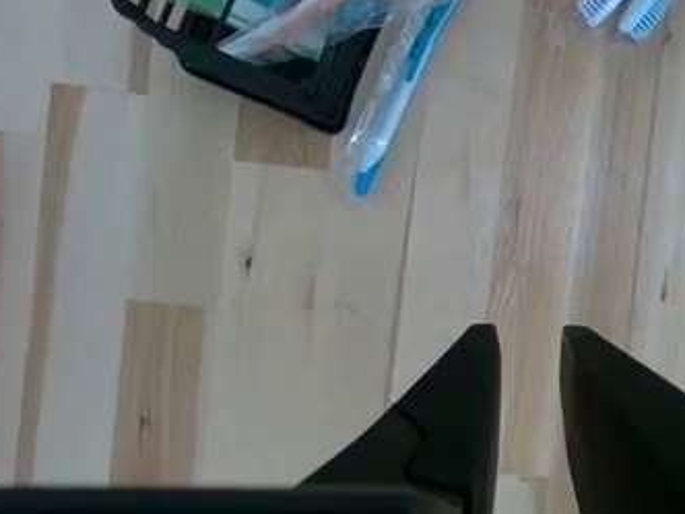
Estimate depth: the surface at (52, 139). No need to be exact. Answer in a sentence.
The range from the camera to the surface at (52, 139) is 35 cm.
Let me know whether the surface at (98, 69) is farther from the camera than 20 cm. True or false?
True.
Distance of the surface at (500, 44) from the lens? No need to be exact. Answer in a sentence.
From where the picture was taken, the surface at (500, 44) is about 33 cm away.
What depth would a depth sensor at the camera report for the surface at (333, 106)? No need to be exact. Answer in a sentence.
From the lens, the surface at (333, 106) is about 32 cm away.
How distant is the surface at (155, 312) from the surface at (446, 316)? No need to be exact. Answer in a sentence.
In the real scene, the surface at (446, 316) and the surface at (155, 312) are separated by 14 cm, point to point.
The surface at (500, 44) and the surface at (333, 106): distance? No need to be exact. Answer in a sentence.
The actual distance between the surface at (500, 44) and the surface at (333, 106) is close to 9 cm.
